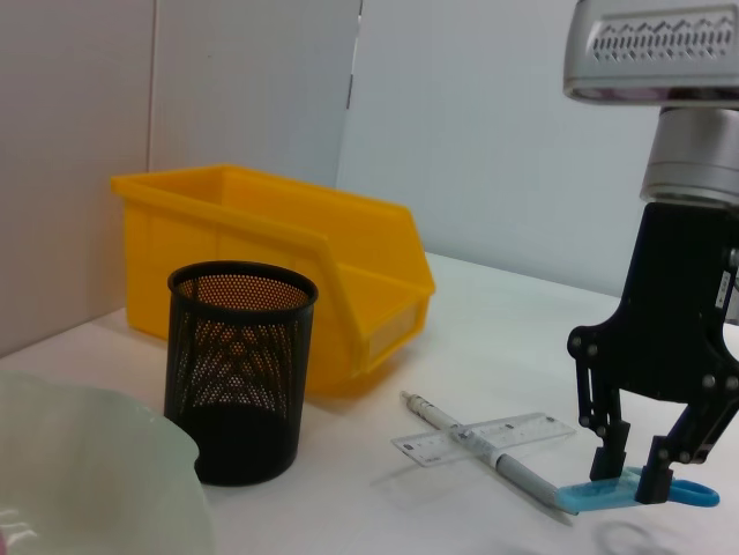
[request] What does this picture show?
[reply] A robot gripper holds a blue item above a white table with a yellow bin, a black mesh cup, a pen and a clear ruler.
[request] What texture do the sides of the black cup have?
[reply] Open wire mesh
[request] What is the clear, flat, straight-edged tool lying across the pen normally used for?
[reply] Measuring and drawing straight lines
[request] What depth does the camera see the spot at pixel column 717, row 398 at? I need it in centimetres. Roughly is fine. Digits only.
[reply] 30
